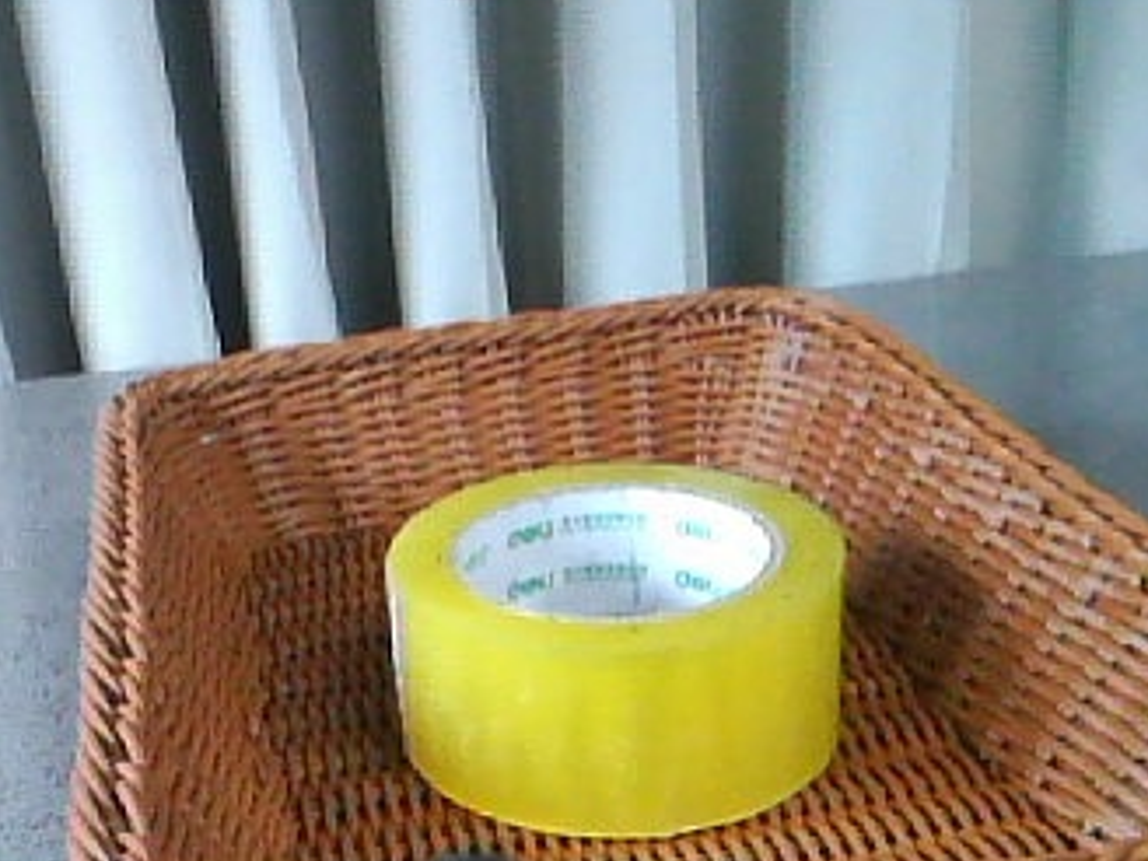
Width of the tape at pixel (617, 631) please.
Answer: 10.4 centimeters
